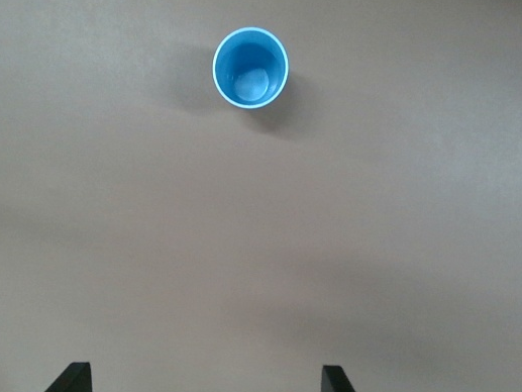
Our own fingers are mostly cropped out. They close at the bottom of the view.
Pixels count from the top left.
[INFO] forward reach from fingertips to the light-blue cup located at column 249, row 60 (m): 0.328
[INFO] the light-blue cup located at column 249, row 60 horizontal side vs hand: right
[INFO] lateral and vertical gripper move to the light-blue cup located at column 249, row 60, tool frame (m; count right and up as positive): [0.031, 0.227]
